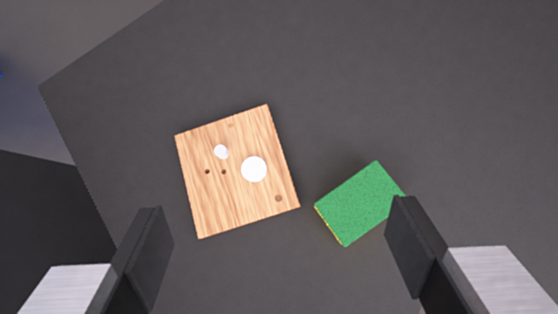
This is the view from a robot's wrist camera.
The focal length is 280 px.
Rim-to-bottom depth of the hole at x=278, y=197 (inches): 0.2
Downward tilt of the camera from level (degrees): 76
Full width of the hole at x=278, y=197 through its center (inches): 0.4
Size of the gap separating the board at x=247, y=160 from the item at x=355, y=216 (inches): 0.8
